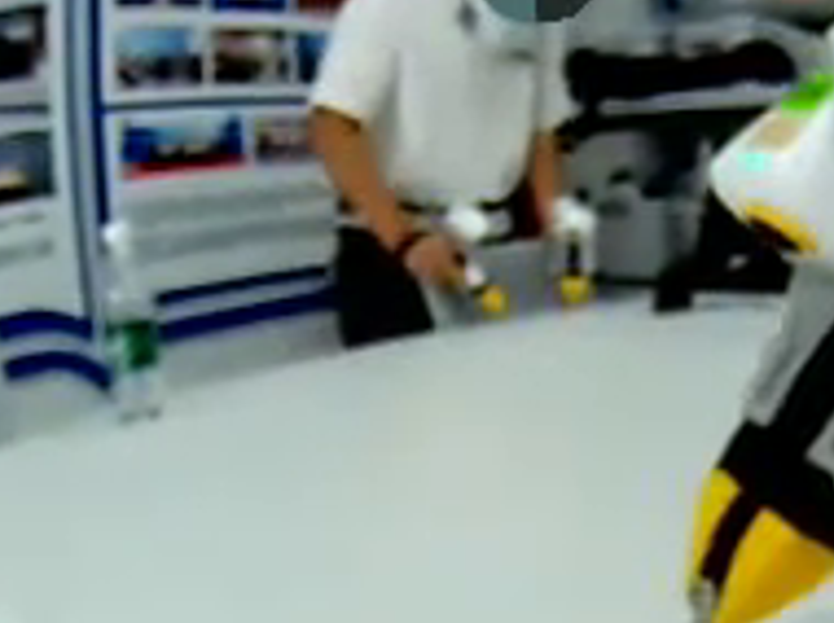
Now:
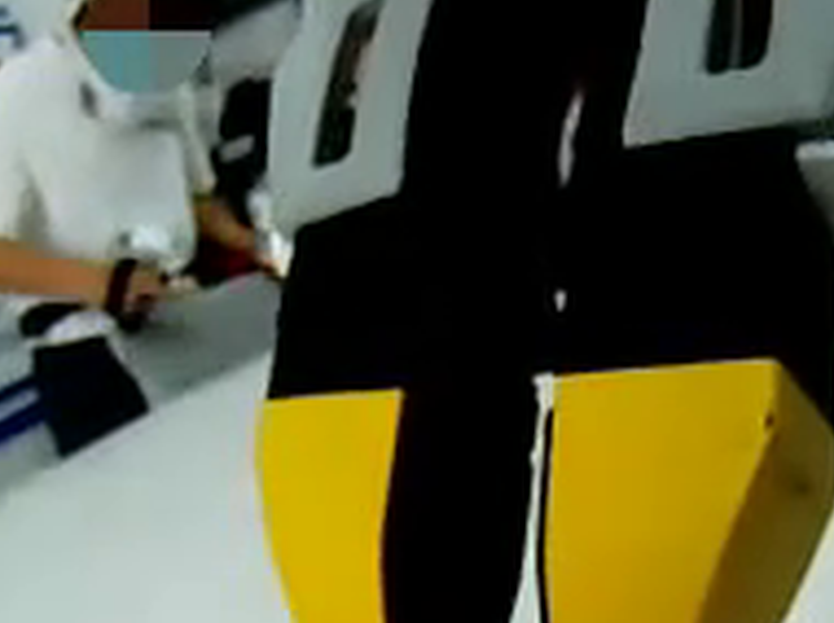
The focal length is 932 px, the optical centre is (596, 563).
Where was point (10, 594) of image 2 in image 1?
[291, 448]
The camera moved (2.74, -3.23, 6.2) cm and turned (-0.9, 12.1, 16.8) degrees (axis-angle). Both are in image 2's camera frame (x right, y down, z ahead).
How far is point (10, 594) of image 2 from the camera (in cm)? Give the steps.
Same point in image 1: (291, 448)
Lens distortion: too large to triangulate
Depth ≈ 62.8 cm
